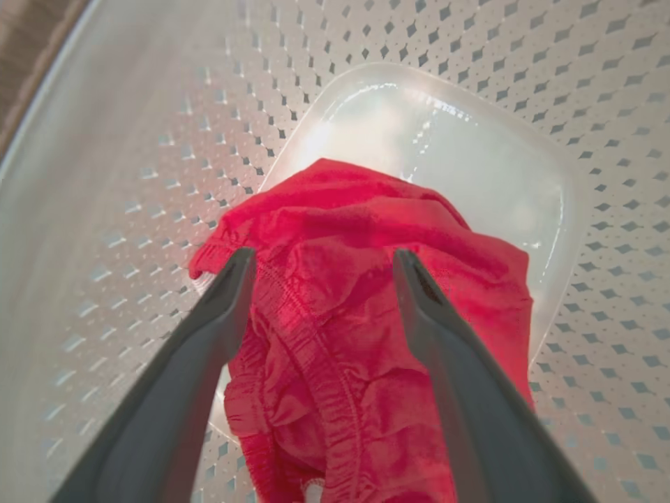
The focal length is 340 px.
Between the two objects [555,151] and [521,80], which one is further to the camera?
[555,151]

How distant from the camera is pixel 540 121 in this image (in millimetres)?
199

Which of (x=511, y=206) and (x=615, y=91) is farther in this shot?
(x=511, y=206)

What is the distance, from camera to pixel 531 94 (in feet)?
0.610

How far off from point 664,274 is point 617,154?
66 mm

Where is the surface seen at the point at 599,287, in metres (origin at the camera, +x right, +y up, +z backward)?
(0.151, -0.020, -0.200)

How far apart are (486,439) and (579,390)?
167mm

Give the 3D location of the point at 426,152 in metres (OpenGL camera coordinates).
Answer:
(0.057, 0.062, -0.214)

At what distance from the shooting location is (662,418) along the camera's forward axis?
0.476ft

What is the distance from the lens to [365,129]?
21.1 centimetres

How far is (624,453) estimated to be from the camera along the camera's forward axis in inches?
5.98

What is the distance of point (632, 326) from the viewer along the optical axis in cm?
17.5

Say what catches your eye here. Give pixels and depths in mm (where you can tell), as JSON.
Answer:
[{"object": "red shorts", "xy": [350, 209]}, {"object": "basket", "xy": [636, 209], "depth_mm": 185}]

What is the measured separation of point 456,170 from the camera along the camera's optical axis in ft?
0.706

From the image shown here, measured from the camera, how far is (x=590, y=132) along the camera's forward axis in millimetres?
185

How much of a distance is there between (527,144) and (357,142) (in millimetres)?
104

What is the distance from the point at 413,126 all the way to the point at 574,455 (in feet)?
0.640
